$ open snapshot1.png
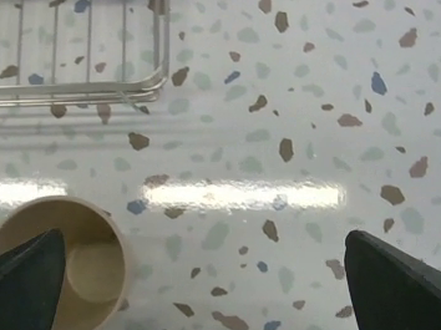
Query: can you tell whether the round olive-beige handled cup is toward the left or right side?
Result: Left
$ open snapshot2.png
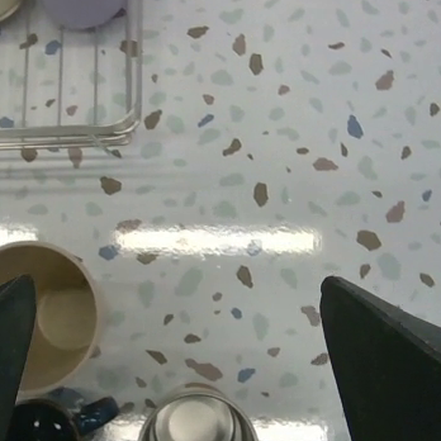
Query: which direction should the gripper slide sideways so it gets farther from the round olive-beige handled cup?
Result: Right
